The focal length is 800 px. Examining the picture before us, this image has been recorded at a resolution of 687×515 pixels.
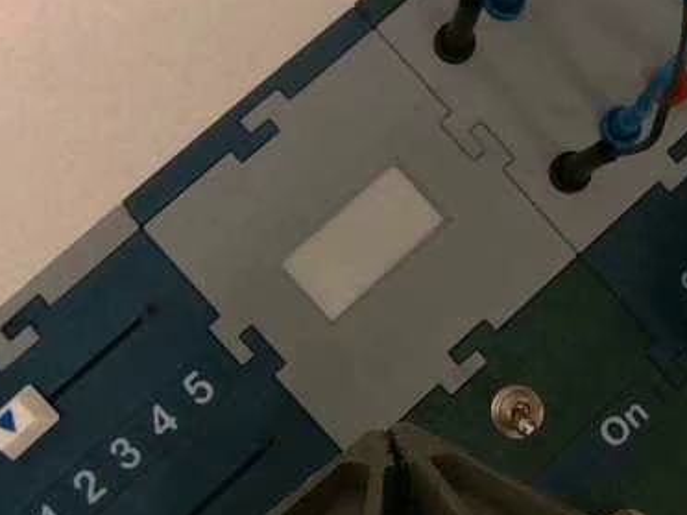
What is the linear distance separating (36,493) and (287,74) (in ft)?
0.510

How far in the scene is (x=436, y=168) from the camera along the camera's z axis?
10.46 inches

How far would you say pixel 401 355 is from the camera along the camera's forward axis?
25.7 cm

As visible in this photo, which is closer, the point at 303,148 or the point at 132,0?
the point at 303,148

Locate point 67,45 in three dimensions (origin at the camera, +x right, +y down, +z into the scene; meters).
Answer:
(-0.119, -0.091, 0.352)

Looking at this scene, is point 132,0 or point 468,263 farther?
point 132,0

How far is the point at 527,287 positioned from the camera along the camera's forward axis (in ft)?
0.860

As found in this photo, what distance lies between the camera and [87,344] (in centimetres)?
25.0

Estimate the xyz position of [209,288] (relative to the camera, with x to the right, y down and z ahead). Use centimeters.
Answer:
(-4.3, 1.0, 25.5)

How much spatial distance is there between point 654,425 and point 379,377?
9.2 centimetres

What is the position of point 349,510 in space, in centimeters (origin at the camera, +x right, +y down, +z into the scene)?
(0.1, 3.2, 9.8)

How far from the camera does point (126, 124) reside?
13.72 inches

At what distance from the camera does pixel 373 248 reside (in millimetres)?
261

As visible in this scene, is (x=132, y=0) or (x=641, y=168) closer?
(x=641, y=168)

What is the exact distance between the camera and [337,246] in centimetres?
26.0

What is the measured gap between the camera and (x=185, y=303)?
254mm

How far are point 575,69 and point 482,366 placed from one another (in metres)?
0.104

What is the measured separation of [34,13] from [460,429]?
0.255 metres

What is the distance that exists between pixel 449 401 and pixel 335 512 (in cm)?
16.3

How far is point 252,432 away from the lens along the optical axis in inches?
9.84

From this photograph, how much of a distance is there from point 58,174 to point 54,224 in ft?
0.071
